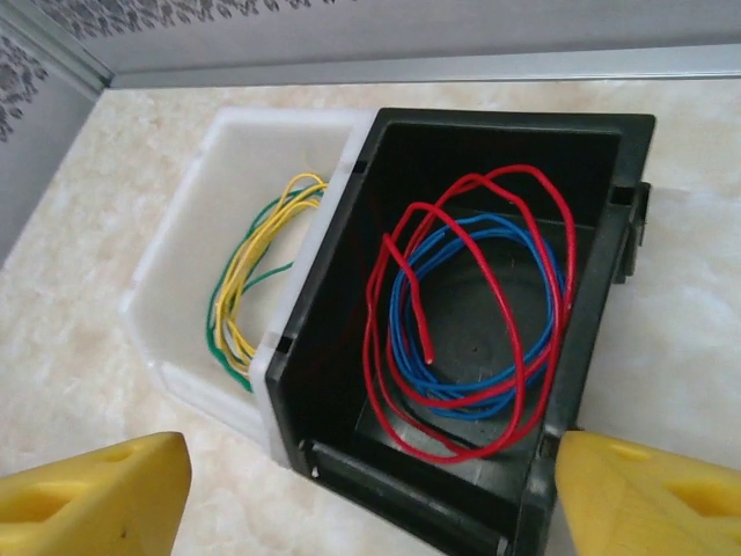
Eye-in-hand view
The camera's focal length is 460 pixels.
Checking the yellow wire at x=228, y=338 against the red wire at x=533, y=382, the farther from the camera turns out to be the yellow wire.
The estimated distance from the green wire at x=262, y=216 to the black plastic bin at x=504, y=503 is 22.6 cm.
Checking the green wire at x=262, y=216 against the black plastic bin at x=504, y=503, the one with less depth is the black plastic bin.
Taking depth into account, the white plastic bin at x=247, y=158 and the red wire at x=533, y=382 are 21.8 cm apart.
